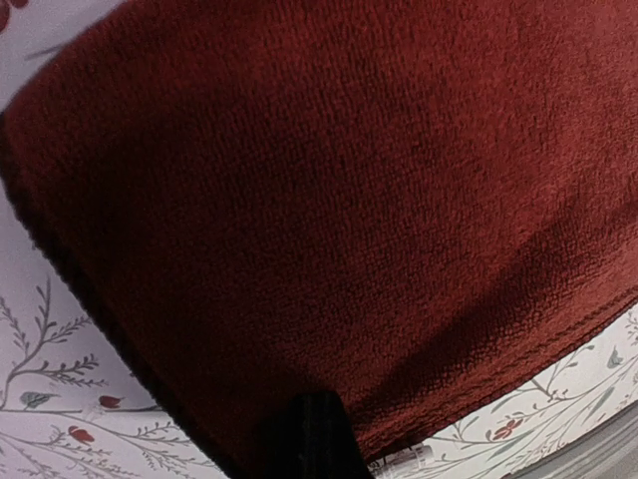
viewer distance to the spot at (202, 347) = 8 centimeters.
depth margin the spot at (460, 453) over the spot at (445, 204) = 5 centimeters.
more distant of the spot at (392, 438) / the spot at (27, 308) = The spot at (392, 438).
